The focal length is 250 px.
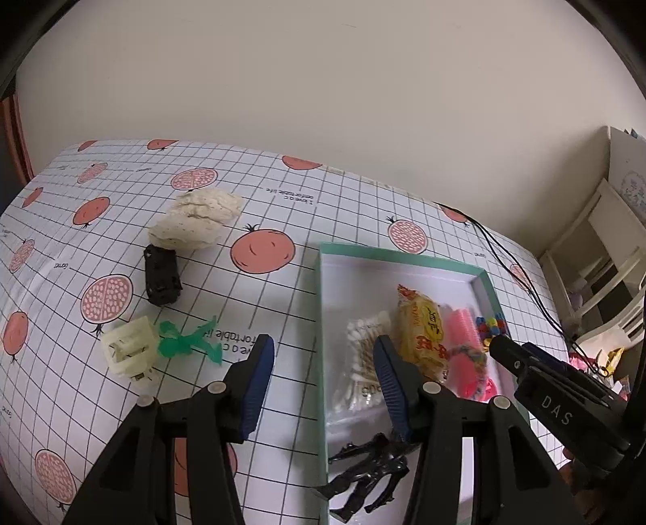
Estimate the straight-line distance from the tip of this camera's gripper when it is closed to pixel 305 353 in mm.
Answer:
82

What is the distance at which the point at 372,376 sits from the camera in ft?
0.563

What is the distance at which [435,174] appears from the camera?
0.405m

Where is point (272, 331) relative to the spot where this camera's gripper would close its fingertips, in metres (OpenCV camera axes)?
(-0.043, 0.012, 0.080)

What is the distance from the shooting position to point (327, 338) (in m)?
0.214

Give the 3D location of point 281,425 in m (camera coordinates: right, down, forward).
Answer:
(-0.031, 0.113, 0.166)

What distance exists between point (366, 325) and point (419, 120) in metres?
0.364

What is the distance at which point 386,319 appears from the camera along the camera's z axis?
0.667 ft

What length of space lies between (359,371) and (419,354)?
0.051 m

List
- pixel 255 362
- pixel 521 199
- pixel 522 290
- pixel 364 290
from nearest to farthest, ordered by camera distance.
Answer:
pixel 255 362 → pixel 364 290 → pixel 522 290 → pixel 521 199

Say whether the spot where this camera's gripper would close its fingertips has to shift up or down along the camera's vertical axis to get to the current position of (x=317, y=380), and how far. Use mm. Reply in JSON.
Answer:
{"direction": "down", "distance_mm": 50}

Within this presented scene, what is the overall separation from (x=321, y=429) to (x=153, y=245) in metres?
0.222

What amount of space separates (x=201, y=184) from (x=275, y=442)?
32.8cm

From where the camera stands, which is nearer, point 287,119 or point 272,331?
point 272,331

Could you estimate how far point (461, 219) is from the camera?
0.399 m

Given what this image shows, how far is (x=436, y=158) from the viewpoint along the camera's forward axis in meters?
0.382

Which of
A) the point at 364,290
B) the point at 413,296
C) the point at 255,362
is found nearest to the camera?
the point at 255,362

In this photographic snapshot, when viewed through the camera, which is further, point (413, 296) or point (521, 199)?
point (521, 199)

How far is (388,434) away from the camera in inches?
6.76

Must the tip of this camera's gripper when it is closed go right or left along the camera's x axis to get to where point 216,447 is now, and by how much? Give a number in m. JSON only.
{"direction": "left", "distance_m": 0.028}

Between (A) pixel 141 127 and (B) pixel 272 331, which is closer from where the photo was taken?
(B) pixel 272 331

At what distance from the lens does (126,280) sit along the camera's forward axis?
200mm

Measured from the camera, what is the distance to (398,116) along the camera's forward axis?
0.338 m

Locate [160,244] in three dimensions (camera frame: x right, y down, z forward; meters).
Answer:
(-0.150, -0.031, 0.195)

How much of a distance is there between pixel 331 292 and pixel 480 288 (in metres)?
0.208

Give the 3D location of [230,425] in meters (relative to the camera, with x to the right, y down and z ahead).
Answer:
(-0.029, 0.047, 0.065)

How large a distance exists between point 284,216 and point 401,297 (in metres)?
0.169
